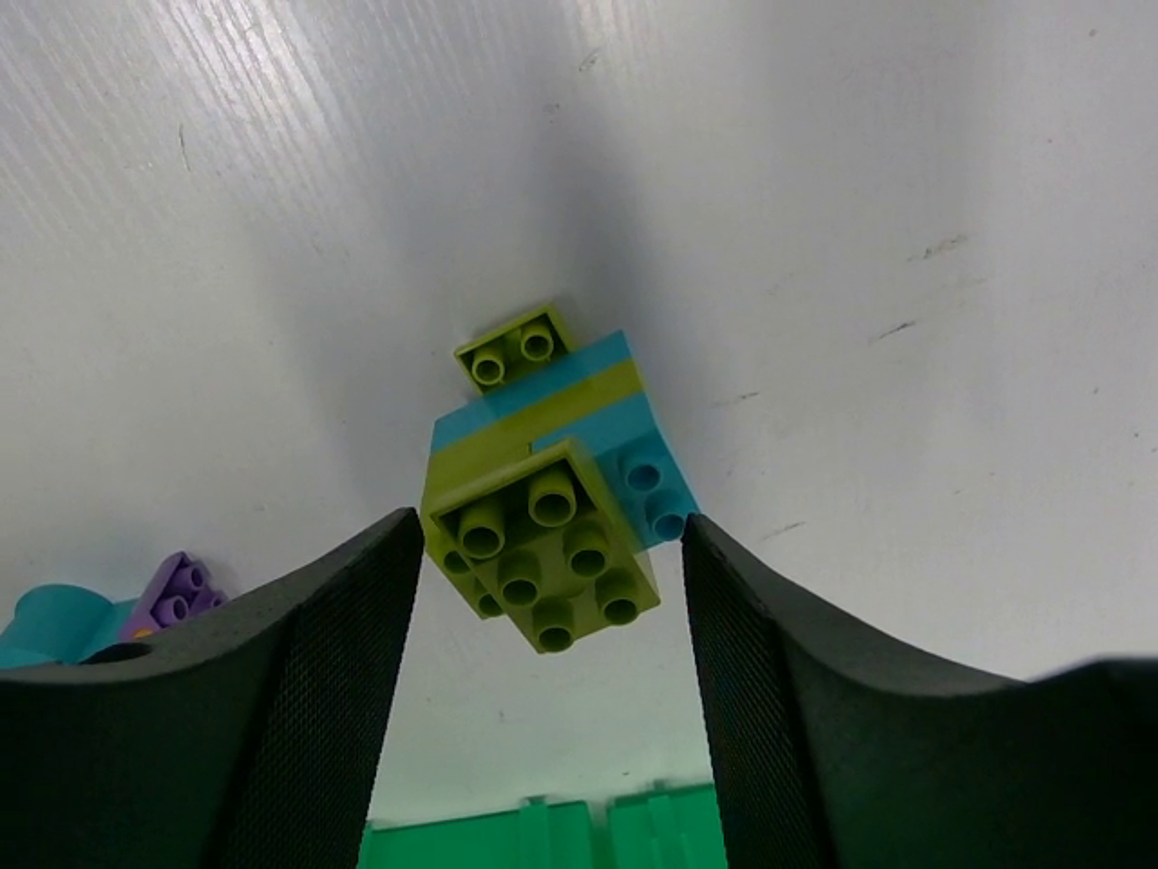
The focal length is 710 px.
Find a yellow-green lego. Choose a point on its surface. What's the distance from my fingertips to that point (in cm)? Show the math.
Where the fingertips would meet: pixel (548, 523), depth: about 14.9 cm
Yellow-green lego: pixel (525, 344), depth: about 21.9 cm
Forward = object depth - fingertip depth = 21.9 - 14.9 = 7.0 cm
Right of the fingertips: about -1.0 cm
Down from the fingertips: about -4.7 cm
Total distance = sqrt(forward^2 + right^2 + down^2) = sqrt(7.0^2 + (-1.0)^2 + (-4.7)^2) = 8.5 cm
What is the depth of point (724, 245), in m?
0.218
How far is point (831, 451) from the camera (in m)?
0.261
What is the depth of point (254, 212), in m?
0.203
